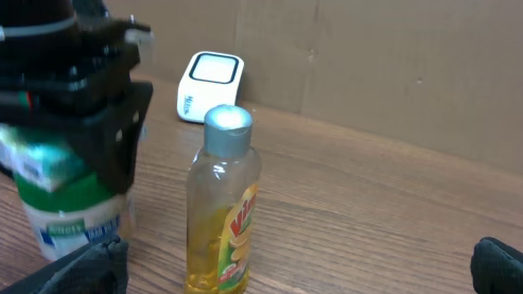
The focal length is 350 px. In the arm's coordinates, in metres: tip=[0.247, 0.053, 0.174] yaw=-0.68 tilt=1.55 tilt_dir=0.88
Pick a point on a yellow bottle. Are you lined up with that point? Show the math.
Yellow bottle: pixel (222, 188)
Where the gripper would land if lowered vertically: below the picture
Gap right in the picture ≈ -0.045 m
Gap up in the picture ≈ 0.113 m
Picture right, in the arm's axes = (cos(yaw), sin(yaw)) = (cos(-0.68), sin(-0.68)) = (0.778, -0.629)
Picture up, in the arm's axes = (-sin(yaw), cos(yaw)) = (0.629, 0.778)
Move = gap right × picture right + gap up × picture up = -0.045 × (0.778, -0.629) + 0.113 × (0.629, 0.778) = (0.036, 0.116) m
Goal = tip + move = (0.247, 0.053) + (0.036, 0.116) = (0.283, 0.169) m
Distance to move = √(0.036² + 0.116²) = 0.121 m
Lined up (within 0.02 m)? 0.121 ≥ 0.02, so no
